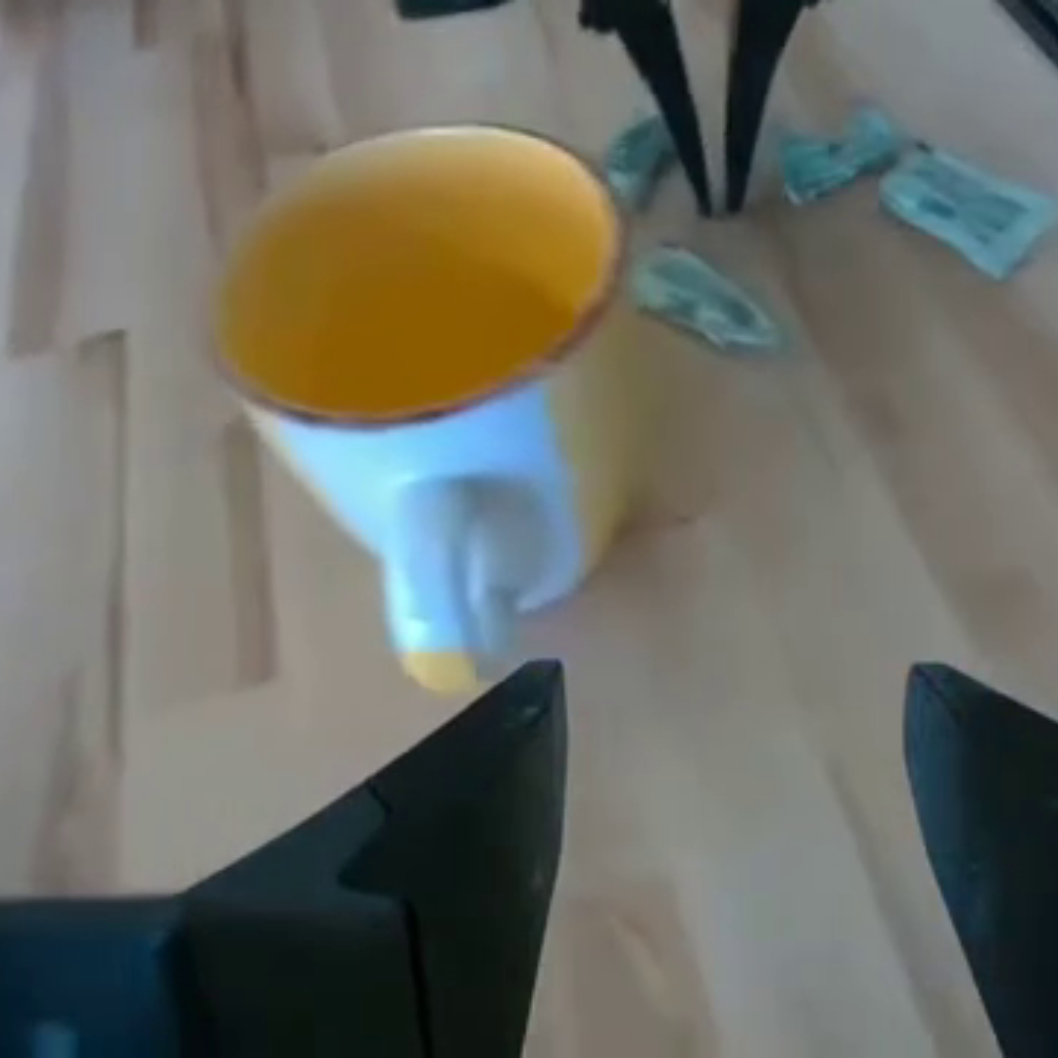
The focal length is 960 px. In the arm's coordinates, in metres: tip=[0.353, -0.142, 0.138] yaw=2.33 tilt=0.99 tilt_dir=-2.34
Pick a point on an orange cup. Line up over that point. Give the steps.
Orange cup: pixel (439, 324)
Where the gripper would land: (735, 964)
Offset right in the picture ≈ -0.066 m
Offset up in the picture ≈ 0.133 m
Picture right, in the arm's axes = (cos(yaw), sin(yaw)) = (cos(2.33), sin(2.33)) = (-0.688, 0.725)
Picture up, in the arm's axes = (-sin(yaw), cos(yaw)) = (-0.725, -0.688)
Move = offset right · picture right + offset up · picture up = -0.066 · (-0.688, 0.725) + 0.133 · (-0.725, -0.688) = (-0.051, -0.139) m
Goal = tip + move = (0.353, -0.142) + (-0.051, -0.139) = (0.302, -0.281) m
Distance to move = √((-0.051)² + (-0.139)²) = 0.148 m
Lined up to begin with (within 0.02 m)? 0.148 ≥ 0.02, so no
